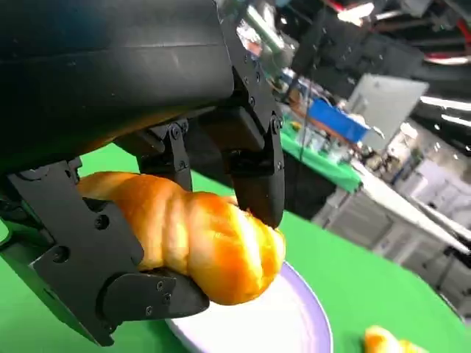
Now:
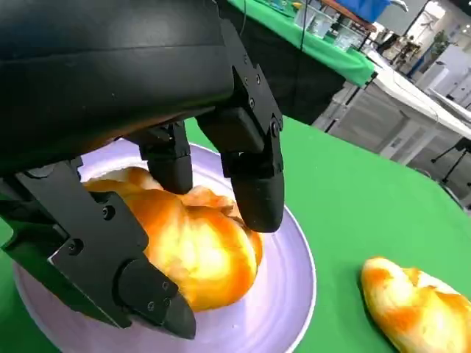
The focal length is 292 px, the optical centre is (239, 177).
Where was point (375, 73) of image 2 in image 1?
[361, 183]
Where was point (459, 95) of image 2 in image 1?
[440, 203]
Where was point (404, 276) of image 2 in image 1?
[396, 341]
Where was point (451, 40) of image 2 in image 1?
[426, 155]
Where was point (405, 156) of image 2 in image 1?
[397, 258]
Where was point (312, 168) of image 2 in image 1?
[317, 257]
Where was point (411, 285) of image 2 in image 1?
[402, 347]
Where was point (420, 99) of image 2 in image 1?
[403, 205]
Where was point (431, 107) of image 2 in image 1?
[412, 212]
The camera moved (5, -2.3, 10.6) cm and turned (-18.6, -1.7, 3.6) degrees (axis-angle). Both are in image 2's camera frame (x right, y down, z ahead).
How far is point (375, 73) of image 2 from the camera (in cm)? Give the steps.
Match in image 1: (361, 183)
Lens distortion: small
With the camera's turn undone = (361, 183) rotated by (18.6, 1.7, -3.6) degrees = (375, 76)
Parallax in y = 76 − 73 = 3 px, too small to triangulate
Estimated depth ≈ 90.2 cm
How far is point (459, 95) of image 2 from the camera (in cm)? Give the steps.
Match in image 1: (440, 203)
Lens distortion: small
With the camera's turn undone = (440, 203) rotated by (18.6, 1.7, -3.6) degrees = (458, 92)
Parallax in y = 92 − 95 = -3 px, too small to triangulate
Estimated depth ≈ 538.2 cm
